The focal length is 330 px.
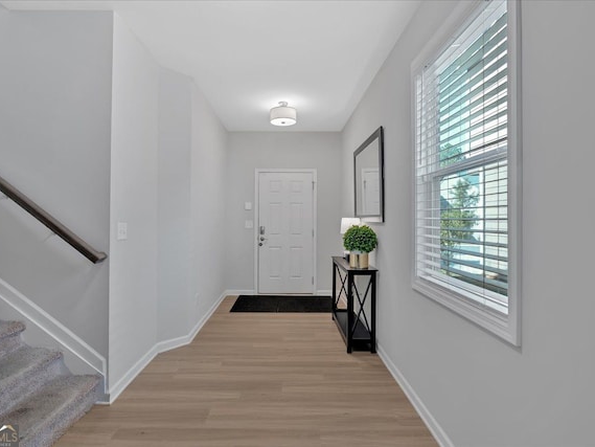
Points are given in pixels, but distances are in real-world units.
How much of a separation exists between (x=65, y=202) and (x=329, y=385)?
2.20m

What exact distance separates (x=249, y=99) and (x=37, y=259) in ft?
8.57

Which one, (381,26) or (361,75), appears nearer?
(381,26)

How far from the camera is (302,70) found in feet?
10.0

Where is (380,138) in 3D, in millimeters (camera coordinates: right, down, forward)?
(718, -740, 2927)

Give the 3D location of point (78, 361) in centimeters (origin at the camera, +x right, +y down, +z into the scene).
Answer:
(-142, 90, 211)

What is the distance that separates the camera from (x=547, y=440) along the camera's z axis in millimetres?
1093

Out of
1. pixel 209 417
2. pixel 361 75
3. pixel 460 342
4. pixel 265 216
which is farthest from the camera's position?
pixel 265 216

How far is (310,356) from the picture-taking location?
2908 millimetres

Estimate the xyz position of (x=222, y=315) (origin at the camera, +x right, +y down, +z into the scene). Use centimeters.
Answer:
(-93, 113, 406)

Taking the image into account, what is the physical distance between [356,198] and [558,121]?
9.68 feet

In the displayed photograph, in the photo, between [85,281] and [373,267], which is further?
[373,267]

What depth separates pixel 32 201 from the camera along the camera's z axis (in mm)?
2089

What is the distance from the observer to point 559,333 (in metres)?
1.04

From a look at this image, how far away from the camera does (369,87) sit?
3384mm

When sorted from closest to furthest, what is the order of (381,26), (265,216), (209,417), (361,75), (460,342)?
1. (460,342)
2. (209,417)
3. (381,26)
4. (361,75)
5. (265,216)

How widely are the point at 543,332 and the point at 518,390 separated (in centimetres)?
28

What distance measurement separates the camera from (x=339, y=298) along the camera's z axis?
436cm

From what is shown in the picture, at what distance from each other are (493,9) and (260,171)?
3944 mm

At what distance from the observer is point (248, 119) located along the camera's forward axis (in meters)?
4.52

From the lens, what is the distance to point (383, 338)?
2.87 metres

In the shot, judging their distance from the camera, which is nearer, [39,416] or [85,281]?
[39,416]

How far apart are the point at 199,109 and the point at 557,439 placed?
350 cm
